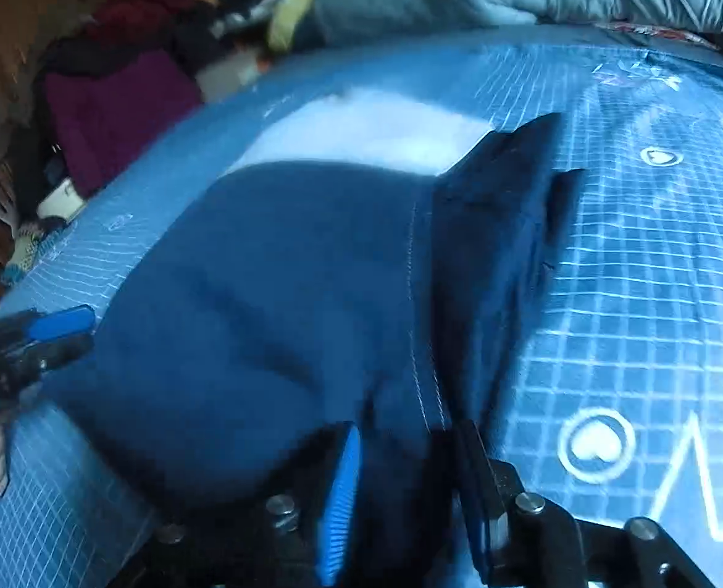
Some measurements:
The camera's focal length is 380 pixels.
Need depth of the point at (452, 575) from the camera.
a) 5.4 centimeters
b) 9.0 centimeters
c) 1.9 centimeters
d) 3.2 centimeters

b) 9.0 centimeters

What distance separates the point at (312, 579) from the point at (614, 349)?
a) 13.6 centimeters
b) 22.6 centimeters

a) 13.6 centimeters

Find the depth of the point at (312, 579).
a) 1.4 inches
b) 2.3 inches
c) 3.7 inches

b) 2.3 inches

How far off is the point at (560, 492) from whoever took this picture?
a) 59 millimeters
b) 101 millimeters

b) 101 millimeters

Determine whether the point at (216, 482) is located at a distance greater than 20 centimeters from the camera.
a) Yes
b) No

b) No

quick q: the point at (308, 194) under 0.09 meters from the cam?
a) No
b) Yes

a) No

